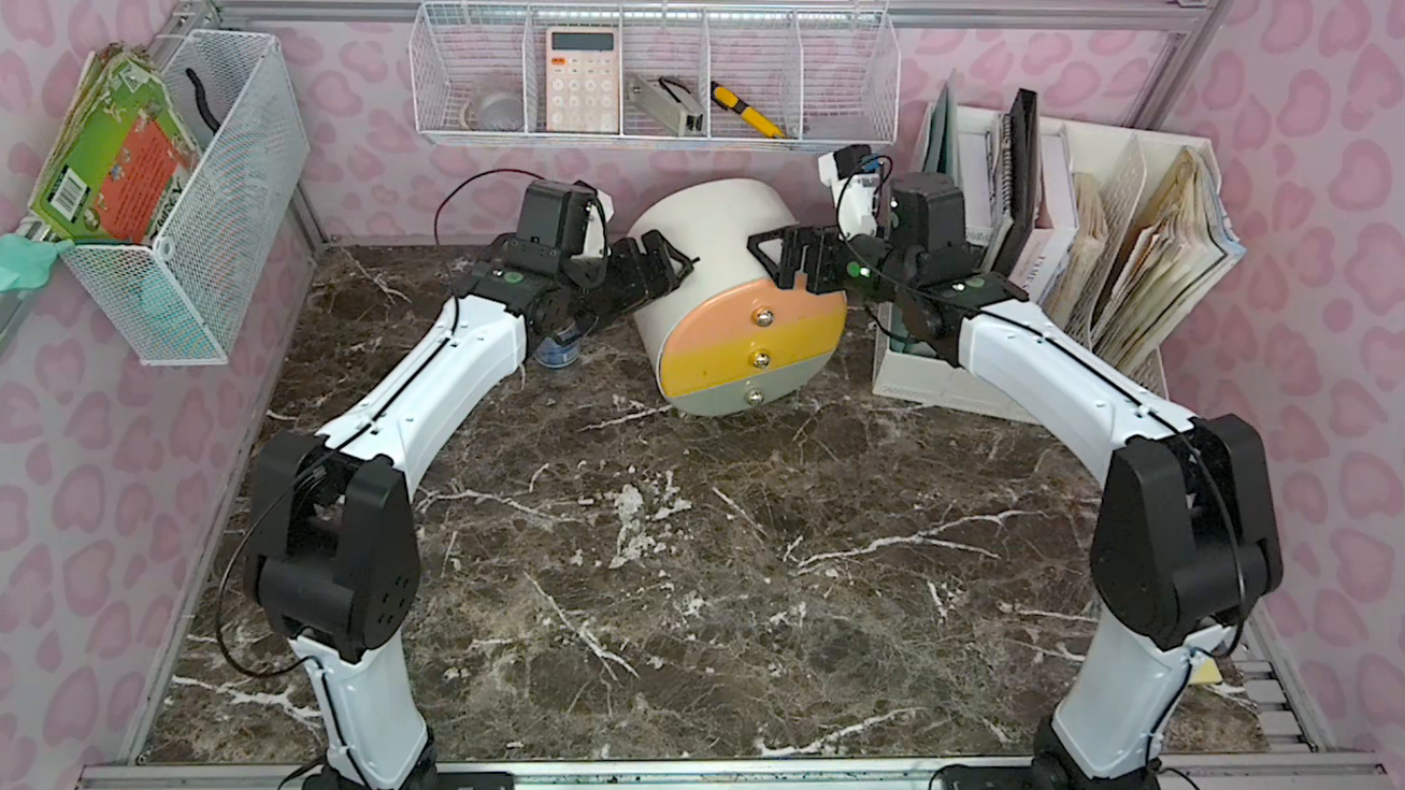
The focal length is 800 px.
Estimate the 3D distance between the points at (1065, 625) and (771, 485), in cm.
34.3
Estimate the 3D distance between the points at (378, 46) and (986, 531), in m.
0.95
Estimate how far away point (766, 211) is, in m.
0.95
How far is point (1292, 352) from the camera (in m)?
0.88
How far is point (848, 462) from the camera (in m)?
0.99
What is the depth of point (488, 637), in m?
0.86
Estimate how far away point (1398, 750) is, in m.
0.76
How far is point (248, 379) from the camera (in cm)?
110.5
